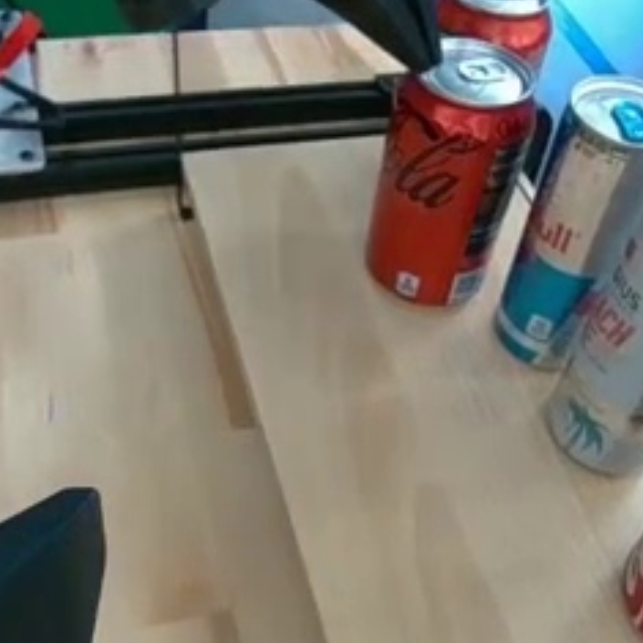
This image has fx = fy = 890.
> the spot where the red cola can at (463, 105) is: what camera-relative move (left/right, up/down, forward/back) gets the blue Red Bull can at (627, 119) there?
Left by 2.5 inches, up by 0.4 inches, forward by 0.6 inches
> Based on the image, is the red cola can at (463, 105) less than 5 inches across? (yes/no)
Yes
